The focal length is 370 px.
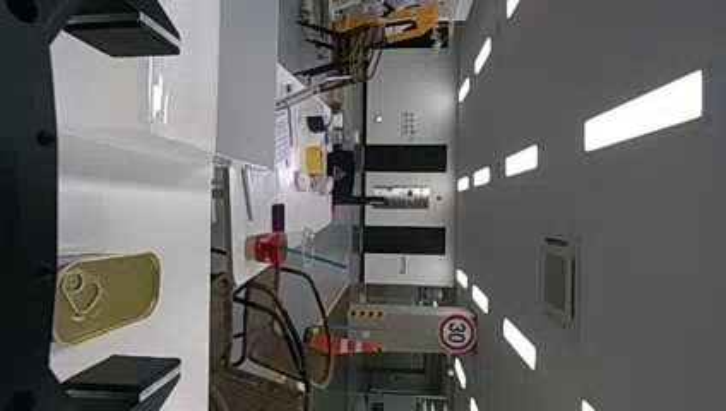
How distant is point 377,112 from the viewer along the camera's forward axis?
28.547 feet

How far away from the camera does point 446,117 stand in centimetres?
858.2

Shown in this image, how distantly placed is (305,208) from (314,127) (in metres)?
0.321

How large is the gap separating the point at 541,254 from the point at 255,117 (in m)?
4.239

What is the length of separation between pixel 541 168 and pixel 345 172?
3.155m

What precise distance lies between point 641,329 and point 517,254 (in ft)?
7.973

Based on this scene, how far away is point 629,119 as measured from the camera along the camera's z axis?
2.658 m

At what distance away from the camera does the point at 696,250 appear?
2.077 m

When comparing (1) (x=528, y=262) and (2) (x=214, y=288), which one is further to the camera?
(1) (x=528, y=262)

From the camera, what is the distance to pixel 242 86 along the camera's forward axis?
1.675 ft

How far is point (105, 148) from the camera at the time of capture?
325 millimetres

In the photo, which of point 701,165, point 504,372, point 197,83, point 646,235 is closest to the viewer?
point 197,83

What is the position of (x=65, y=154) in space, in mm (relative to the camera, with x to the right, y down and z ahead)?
(-234, -38, 285)

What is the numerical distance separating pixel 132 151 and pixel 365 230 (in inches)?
334.94

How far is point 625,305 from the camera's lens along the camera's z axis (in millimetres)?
2657

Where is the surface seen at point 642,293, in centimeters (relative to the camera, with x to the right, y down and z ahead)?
(185.5, 60.5, 248.6)

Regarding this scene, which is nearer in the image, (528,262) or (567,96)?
(567,96)

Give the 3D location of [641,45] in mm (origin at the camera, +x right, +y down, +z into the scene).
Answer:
(1949, -1134, 2629)

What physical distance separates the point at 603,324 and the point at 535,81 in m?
2.925

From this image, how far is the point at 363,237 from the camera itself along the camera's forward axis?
347.54 inches

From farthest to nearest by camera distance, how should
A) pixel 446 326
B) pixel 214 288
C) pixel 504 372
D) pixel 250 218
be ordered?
pixel 504 372
pixel 446 326
pixel 214 288
pixel 250 218

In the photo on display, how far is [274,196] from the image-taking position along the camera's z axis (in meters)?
1.081
